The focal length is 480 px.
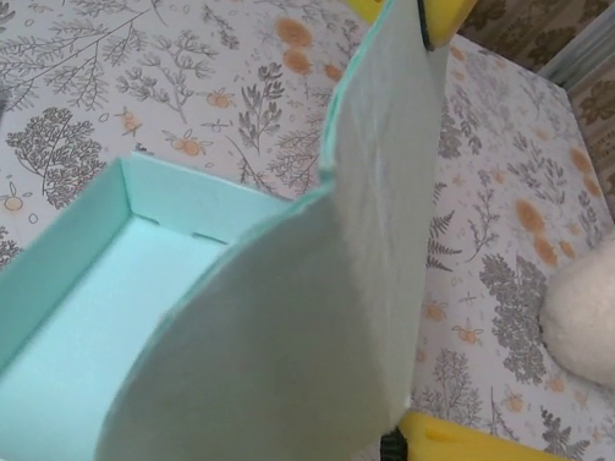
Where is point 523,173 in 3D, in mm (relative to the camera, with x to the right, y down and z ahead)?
(245, -65, 539)

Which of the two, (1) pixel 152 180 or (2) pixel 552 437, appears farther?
(2) pixel 552 437

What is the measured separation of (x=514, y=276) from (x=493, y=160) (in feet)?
0.474

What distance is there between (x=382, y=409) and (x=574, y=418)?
0.396 metres

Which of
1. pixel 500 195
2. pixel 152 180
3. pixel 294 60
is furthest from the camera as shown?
pixel 500 195

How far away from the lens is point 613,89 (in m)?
0.676

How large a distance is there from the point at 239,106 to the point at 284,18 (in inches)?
5.61

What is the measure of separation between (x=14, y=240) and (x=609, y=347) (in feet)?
1.362

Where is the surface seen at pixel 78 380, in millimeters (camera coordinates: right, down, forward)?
(-96, 63, 198)

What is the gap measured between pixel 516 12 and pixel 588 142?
21.2 cm

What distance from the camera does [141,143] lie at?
0.334m

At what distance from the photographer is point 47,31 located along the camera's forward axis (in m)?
0.346

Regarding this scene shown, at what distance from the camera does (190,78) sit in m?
0.384

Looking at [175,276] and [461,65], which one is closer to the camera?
[175,276]

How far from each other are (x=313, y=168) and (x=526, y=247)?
0.237 m

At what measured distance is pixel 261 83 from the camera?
1.370 ft

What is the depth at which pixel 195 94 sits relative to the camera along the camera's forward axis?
377 mm

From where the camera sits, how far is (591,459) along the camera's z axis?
37.2cm

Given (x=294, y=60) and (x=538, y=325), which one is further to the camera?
(x=294, y=60)

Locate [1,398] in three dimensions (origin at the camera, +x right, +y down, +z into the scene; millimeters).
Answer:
(-120, 66, 183)

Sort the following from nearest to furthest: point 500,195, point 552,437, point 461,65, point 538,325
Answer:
point 552,437
point 538,325
point 500,195
point 461,65

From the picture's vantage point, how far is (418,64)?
0.310 feet

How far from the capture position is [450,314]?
1.254 feet
